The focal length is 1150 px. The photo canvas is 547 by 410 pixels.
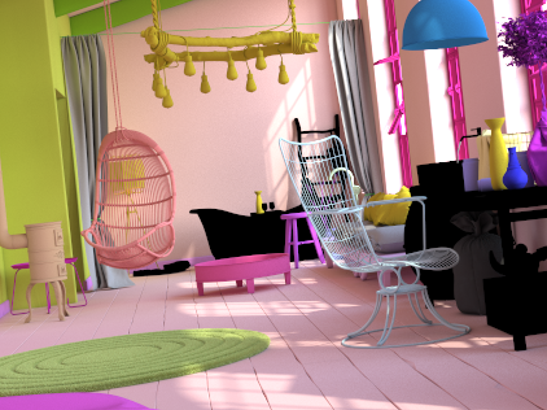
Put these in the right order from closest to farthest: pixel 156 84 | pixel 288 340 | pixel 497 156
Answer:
pixel 497 156 → pixel 288 340 → pixel 156 84

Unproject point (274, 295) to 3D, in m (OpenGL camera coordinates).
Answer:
(0.01, -0.78, -10.04)

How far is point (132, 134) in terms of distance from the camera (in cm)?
1104

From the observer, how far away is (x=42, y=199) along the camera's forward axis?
11.5 m

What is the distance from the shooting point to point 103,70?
1289 cm

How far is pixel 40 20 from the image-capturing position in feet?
37.6

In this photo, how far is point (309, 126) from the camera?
15.0 m

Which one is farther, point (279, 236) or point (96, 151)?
point (279, 236)

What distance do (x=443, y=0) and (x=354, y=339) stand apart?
2.07 metres

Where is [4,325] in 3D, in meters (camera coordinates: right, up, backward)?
(-2.26, -1.01, -10.16)

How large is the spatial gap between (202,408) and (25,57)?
688 cm

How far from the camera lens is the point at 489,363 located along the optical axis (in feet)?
18.1

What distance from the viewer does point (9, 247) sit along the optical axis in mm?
10053

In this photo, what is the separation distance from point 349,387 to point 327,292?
4367 millimetres

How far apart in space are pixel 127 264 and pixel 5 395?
4.69 metres

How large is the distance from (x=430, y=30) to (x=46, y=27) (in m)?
5.85

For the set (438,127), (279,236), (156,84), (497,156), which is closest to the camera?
(497,156)

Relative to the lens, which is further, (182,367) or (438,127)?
(438,127)

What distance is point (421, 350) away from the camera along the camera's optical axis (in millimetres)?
6130

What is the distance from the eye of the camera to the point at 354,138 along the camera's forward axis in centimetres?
1304

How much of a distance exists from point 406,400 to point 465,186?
2.35 meters

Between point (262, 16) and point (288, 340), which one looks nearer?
point (288, 340)

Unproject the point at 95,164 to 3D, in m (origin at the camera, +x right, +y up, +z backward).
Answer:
(-1.94, 0.45, -12.96)
